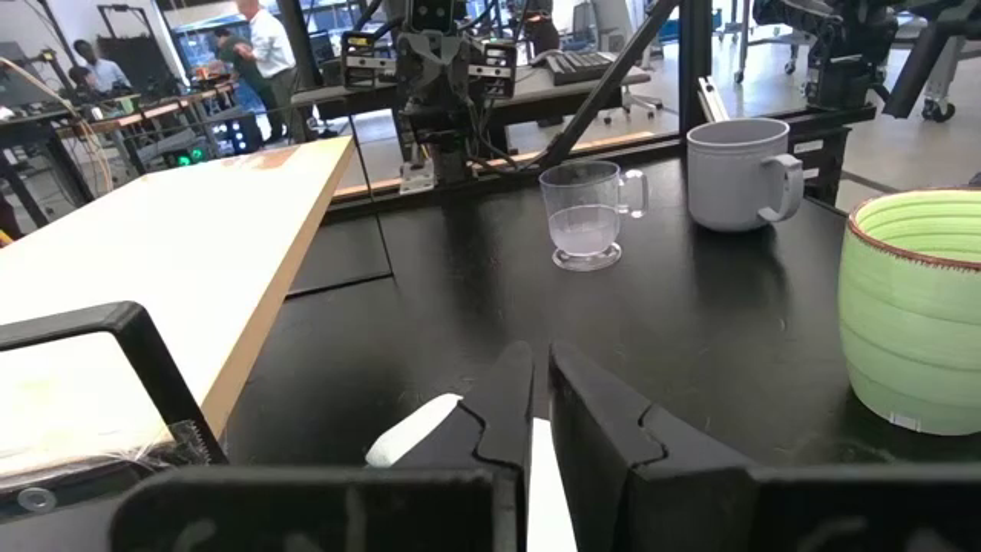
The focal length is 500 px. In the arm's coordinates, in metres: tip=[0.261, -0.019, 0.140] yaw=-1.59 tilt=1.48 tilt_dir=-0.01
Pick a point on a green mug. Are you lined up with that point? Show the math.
Green mug: at (914, 307)
Going straight down, the gripper lands: below the image
Error right in the image ≈ 0.164 m
Error up in the image ≈ 0.097 m
Image right, in the arm's axes = (cos(yaw), sin(yaw)) = (cos(-1.59), sin(-1.59)) = (-0.019, -1.000)
Image up, in the arm's axes = (-sin(yaw), cos(yaw)) = (1.000, -0.019)
Move = error right × image right + error up × image up = 0.164 × (-0.019, -1.000) + 0.097 × (1.000, -0.019) = (0.094, -0.166) m
New position = tip + move = (0.261, -0.019) + (0.094, -0.166) = (0.355, -0.185) m
Length of the move = √(0.094² + (-0.166)²) = 0.191 m
Lined up (within 0.02 m)? 0.191 ≥ 0.02, so no
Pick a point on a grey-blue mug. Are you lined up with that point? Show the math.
Grey-blue mug: at (744, 174)
Going straight down, the gripper lands: below the image
Error right in the image ≈ 0.200 m
Error up in the image ≈ 0.341 m
Image right, in the arm's axes = (cos(yaw), sin(yaw)) = (cos(-1.59), sin(-1.59)) = (-0.019, -1.000)
Image up, in the arm's axes = (-sin(yaw), cos(yaw)) = (1.000, -0.019)
Move = error right × image right + error up × image up = 0.200 × (-0.019, -1.000) + 0.341 × (1.000, -0.019) = (0.337, -0.206) m
New position = tip + move = (0.261, -0.019) + (0.337, -0.206) = (0.598, -0.225) m
Length of the move = √(0.337² + (-0.206)²) = 0.395 m
Lined up (within 0.02 m)? 0.395 ≥ 0.02, so no
